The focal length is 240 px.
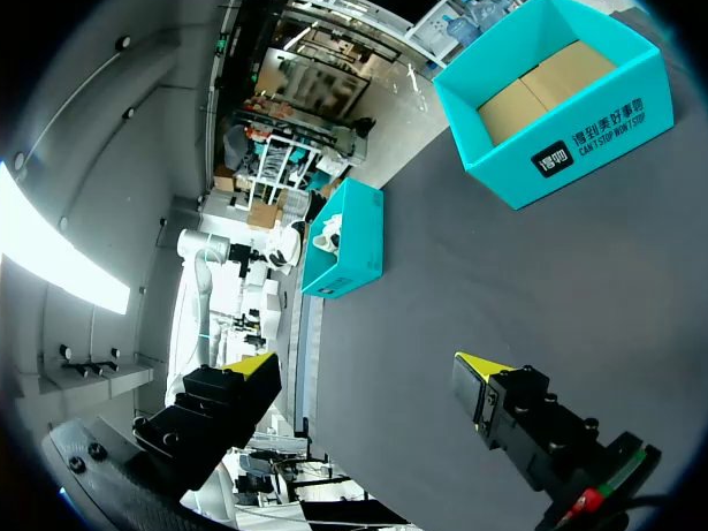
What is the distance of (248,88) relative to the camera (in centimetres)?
353.4

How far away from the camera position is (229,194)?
15.857 ft

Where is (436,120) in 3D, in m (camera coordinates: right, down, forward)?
(0.770, -1.390, 1.911)

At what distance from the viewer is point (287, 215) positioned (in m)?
2.980

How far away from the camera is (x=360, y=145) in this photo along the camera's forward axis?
130.39 inches

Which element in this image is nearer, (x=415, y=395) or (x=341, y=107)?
(x=415, y=395)

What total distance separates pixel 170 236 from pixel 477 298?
18.382ft

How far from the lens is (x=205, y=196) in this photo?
4.568 m

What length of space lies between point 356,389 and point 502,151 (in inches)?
27.49

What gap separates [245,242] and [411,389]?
5050mm

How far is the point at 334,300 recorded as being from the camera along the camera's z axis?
3.191ft

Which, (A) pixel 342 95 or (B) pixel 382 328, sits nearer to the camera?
(B) pixel 382 328

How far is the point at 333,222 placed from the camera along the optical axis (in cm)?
86.3

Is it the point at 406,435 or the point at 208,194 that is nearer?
the point at 406,435

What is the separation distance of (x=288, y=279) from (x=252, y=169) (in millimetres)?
2555

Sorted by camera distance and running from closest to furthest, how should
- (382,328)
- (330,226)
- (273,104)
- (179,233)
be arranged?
(382,328)
(330,226)
(273,104)
(179,233)

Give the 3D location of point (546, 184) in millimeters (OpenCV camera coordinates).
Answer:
(279, -121, 257)

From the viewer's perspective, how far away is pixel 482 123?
40.0 cm

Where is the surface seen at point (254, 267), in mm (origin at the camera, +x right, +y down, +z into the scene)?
(-2009, 42, 4625)

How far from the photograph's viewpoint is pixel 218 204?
4.681 metres

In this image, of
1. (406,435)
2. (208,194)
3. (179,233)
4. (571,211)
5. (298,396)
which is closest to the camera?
(571,211)

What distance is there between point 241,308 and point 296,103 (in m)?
3.568

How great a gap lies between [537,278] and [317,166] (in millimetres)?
3794
